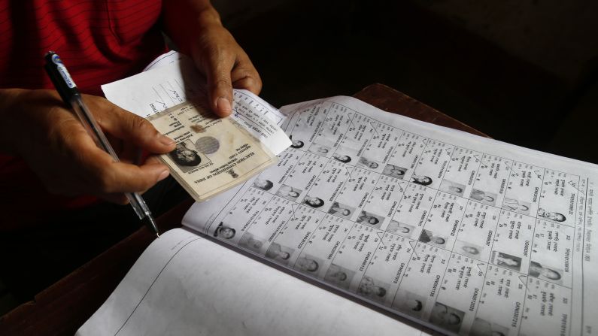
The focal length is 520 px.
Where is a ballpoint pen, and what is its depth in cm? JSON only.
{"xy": [91, 125], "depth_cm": 35.2}
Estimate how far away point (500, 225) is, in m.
0.357
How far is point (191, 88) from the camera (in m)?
0.455
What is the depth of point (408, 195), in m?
0.380
